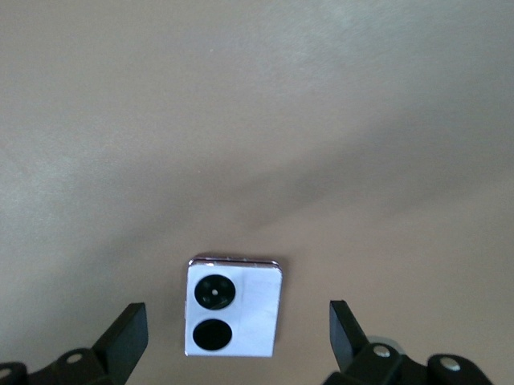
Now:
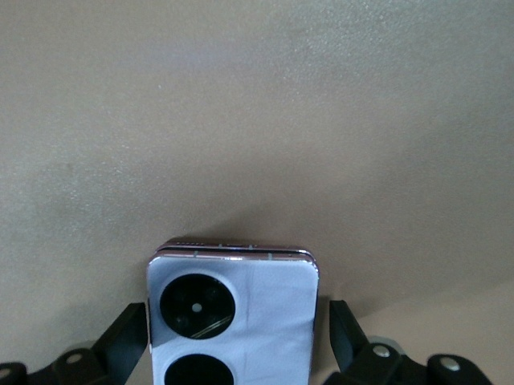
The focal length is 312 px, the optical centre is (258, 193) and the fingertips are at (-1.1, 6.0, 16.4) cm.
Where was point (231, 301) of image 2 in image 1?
[234, 289]
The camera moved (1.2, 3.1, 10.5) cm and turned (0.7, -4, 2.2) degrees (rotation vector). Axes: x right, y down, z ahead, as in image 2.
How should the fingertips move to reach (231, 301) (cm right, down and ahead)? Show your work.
Match in image 1: (234, 289)
Lens distortion: small
With the camera's turn undone = (234, 289) rotated by (-0.7, 4, -2.2) degrees = (260, 293)
Parallax in x = 260 - 231 = 29 px
Pixels from centre = 260 - 258 = 2 px
Depth = (focal length * move right - pixels from centre * move ahead) / parallax = (312 * 1.2 - 2 * 10.5) / 29 = (374.4 - 21) / 29 = 353.4 / 29 = 12.2 cm
Right of the camera = (x - centre x) * depth / focal length = (231 - 258) * 12.2 / 312 = -1.1 cm
Down from the camera = (y - centre y) * depth / focal length = (301 - 193) * 12.2 / 312 = 4.2 cm
From the fingertips = (right, down, depth) - fingertips = (-1.1, 4.2, 12.2) - (-1.1, 6.0, 16.4) = (0.0, -1.8, -4.2) cm
Between the fingers? no
